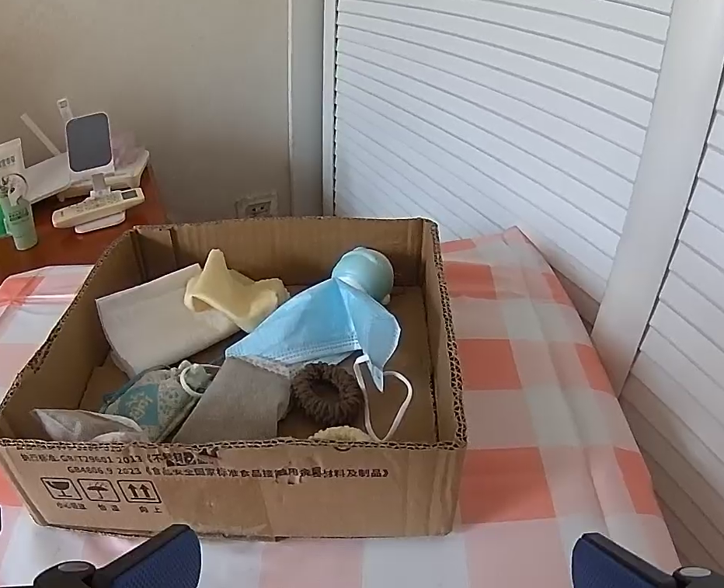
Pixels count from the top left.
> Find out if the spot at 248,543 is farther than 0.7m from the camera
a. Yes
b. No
b.
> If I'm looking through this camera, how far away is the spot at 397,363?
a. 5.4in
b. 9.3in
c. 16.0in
c.
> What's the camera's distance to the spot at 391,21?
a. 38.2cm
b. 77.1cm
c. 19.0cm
b.
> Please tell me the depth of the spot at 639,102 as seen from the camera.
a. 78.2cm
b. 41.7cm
b.
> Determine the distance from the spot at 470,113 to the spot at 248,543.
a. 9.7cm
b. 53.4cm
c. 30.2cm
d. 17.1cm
b.
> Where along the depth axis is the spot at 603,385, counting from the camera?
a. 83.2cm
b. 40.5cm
b.
